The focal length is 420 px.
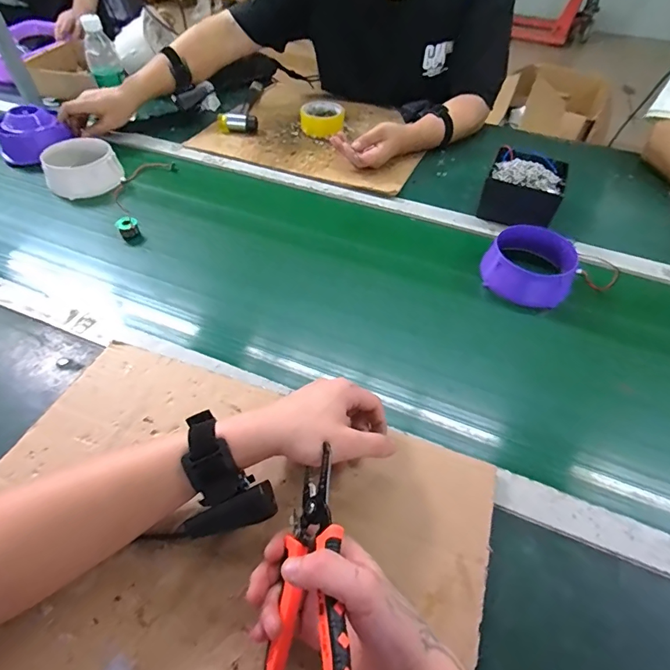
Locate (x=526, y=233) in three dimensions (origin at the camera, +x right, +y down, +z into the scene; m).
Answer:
(0.271, -0.144, 0.600)

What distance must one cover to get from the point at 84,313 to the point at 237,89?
2.448 ft

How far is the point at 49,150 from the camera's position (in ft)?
2.503

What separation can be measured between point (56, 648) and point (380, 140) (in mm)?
794

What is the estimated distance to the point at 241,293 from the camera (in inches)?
24.47

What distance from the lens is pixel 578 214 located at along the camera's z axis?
0.895 metres

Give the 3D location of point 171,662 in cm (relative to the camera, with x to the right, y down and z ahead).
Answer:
(-12.1, 24.1, 31.1)

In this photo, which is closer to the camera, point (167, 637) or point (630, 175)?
point (167, 637)

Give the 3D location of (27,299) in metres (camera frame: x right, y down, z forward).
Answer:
(-0.408, -0.047, 0.561)

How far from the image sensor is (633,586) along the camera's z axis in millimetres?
361

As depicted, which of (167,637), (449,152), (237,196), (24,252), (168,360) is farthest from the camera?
(449,152)

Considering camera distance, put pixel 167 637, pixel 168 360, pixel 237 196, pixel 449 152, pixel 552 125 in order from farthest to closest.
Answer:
pixel 552 125 → pixel 449 152 → pixel 237 196 → pixel 168 360 → pixel 167 637

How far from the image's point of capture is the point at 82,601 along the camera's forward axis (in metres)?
0.335

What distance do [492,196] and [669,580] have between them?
0.553m

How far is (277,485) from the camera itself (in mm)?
399

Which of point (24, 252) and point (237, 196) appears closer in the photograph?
point (24, 252)

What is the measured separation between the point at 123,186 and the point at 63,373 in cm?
41.8

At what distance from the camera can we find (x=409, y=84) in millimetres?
958

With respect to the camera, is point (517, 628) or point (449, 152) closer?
point (517, 628)

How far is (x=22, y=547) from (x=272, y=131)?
85.6 cm

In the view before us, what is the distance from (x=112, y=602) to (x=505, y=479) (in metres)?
0.361

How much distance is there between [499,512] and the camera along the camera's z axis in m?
0.394

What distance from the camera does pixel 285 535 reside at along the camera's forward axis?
0.332 m
